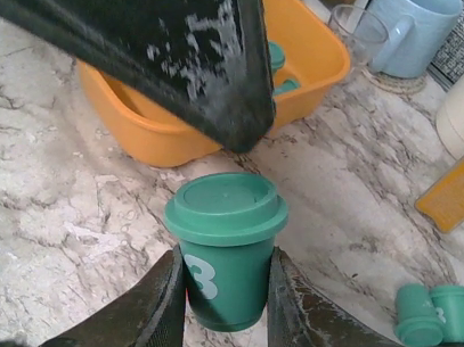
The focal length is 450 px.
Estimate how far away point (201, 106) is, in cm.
9.5
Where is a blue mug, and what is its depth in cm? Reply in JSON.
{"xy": [412, 8], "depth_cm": 46.9}
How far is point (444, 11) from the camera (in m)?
0.51
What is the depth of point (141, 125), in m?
0.32
